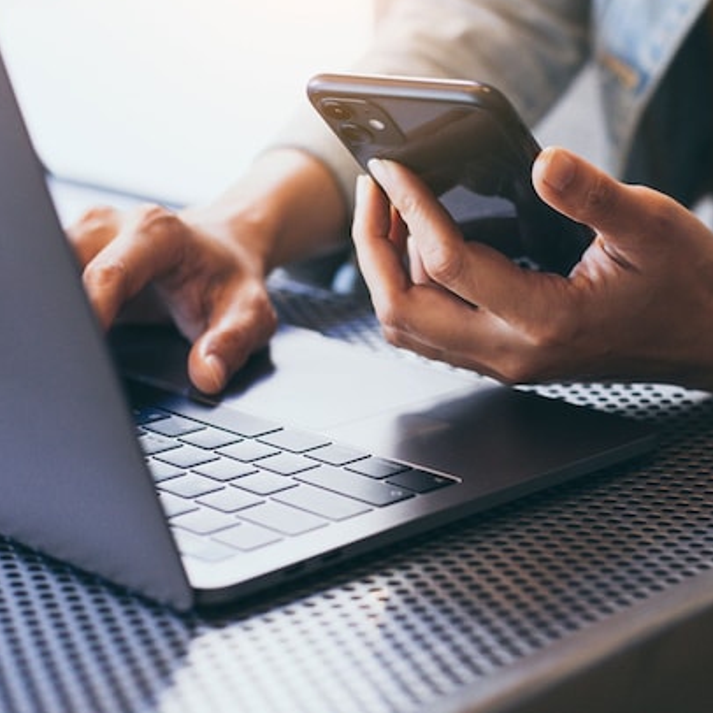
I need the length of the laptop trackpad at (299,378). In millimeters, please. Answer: 145mm
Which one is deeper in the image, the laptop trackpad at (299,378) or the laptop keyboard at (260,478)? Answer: the laptop trackpad
